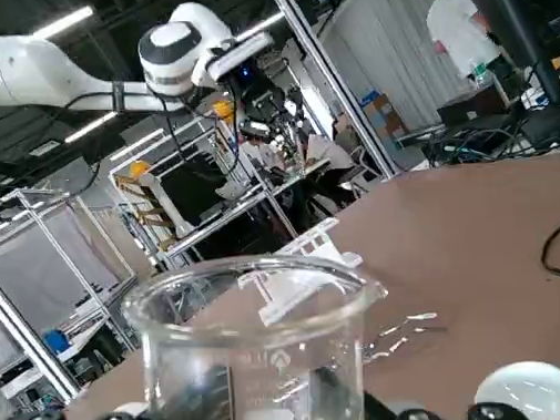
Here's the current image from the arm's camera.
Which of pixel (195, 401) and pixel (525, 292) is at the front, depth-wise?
pixel (195, 401)
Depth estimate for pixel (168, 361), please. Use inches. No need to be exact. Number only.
4
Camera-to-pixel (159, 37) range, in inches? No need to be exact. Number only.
28
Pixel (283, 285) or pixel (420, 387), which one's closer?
pixel (283, 285)
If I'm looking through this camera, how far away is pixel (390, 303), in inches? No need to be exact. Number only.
23
